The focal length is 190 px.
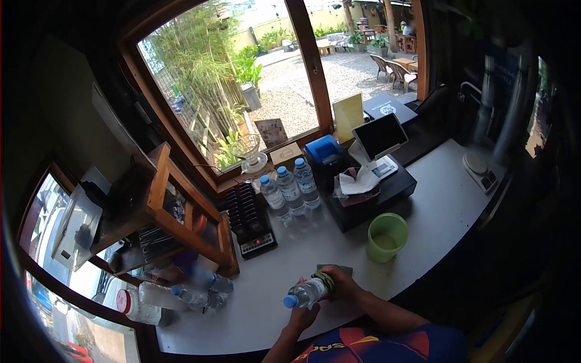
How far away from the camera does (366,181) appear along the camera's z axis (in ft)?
1.905

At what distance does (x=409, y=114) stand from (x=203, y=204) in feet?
3.646

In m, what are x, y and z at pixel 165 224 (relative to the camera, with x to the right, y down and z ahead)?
(-0.318, 0.123, 0.393)

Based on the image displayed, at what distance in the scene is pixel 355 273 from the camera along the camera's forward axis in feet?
1.701

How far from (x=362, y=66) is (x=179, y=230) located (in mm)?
5920

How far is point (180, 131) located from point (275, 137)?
498 millimetres

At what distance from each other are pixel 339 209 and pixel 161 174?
22.58 inches

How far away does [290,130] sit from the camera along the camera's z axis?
3201 mm

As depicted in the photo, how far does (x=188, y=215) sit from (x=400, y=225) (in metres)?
0.676

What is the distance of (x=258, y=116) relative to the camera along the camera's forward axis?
4.008 m

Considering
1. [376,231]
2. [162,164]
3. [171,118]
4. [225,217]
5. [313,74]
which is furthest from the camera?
[225,217]

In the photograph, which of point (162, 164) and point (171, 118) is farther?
point (171, 118)

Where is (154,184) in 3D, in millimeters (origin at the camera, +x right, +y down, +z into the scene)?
(-338, 20, 381)

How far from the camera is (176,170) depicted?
572 mm

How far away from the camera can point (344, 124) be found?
0.745 meters

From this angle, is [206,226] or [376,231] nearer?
[376,231]

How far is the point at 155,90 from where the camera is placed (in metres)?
0.528

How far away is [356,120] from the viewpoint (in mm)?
747

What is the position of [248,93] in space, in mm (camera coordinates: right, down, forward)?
(-900, -1864, 3830)

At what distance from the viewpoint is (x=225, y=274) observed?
0.620 m

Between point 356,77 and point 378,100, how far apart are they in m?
3.715

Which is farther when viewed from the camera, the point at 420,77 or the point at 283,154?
the point at 420,77

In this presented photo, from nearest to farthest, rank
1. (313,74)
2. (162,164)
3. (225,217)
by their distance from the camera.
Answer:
(162,164), (313,74), (225,217)
